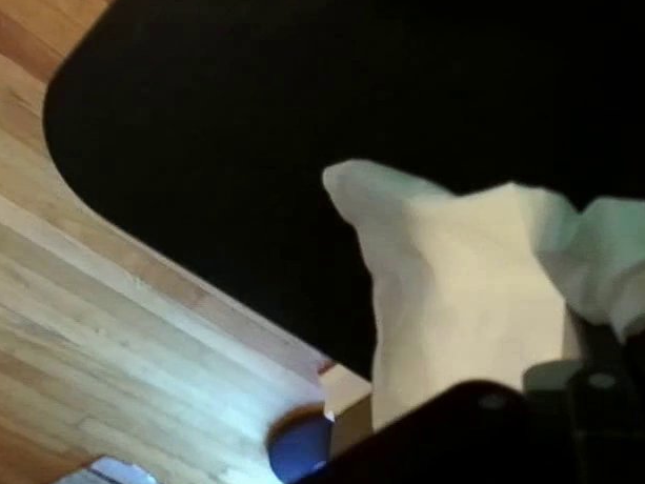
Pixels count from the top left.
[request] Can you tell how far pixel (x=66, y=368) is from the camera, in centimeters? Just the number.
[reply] 178.0
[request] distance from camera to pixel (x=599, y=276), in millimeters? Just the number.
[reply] 153
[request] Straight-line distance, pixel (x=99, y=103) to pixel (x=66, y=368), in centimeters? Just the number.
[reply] 141.4
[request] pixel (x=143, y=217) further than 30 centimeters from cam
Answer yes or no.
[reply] Yes
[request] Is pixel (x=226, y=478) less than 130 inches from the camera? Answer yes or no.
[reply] Yes
